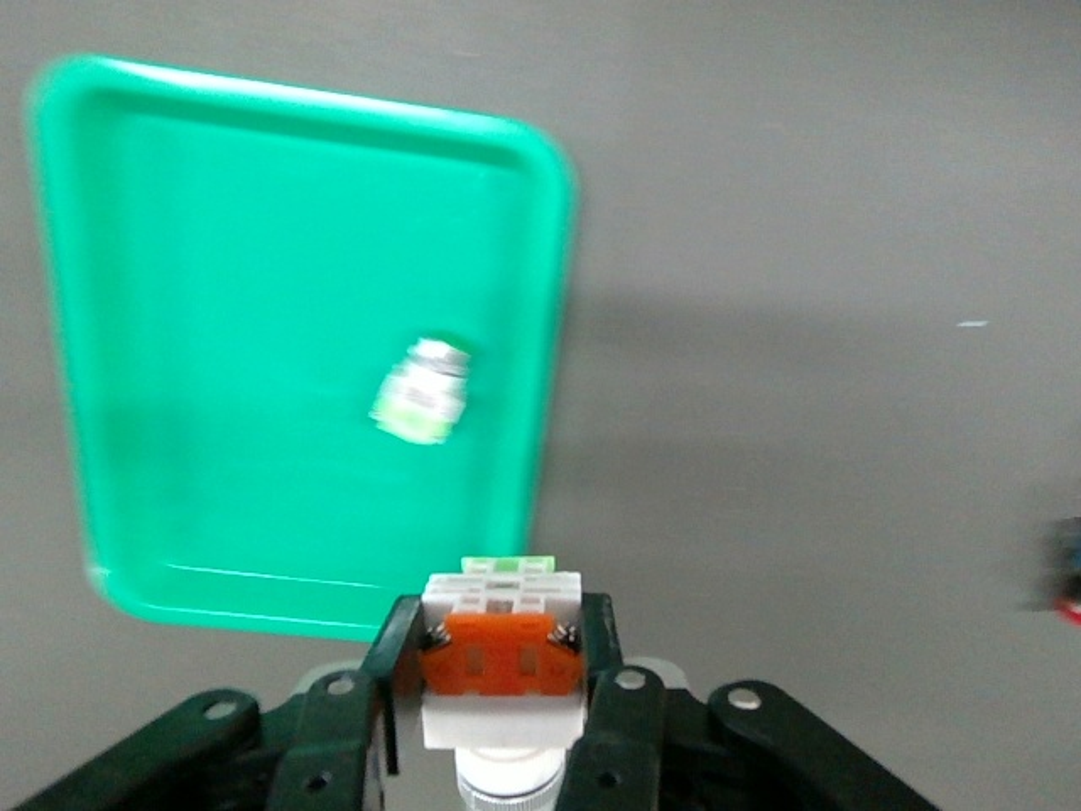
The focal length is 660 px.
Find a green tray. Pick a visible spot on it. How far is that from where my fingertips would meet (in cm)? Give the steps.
Where the fingertips would meet: at (504, 660), depth ≈ 16.4 cm
Green tray: at (257, 240), depth ≈ 36.4 cm
Forward = object depth − fingertip depth = 36.4 − 16.4 = 20.0 cm
Right of the fingertips ≈ -15.1 cm
Down from the fingertips ≈ -15.8 cm
Straight-line distance = √(forward² + right² + down²) = √(20.0² + (-15.1)² + (-15.8)²) = 29.6 cm
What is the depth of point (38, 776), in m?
0.507
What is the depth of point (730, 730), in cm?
10.4
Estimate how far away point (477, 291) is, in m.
0.379
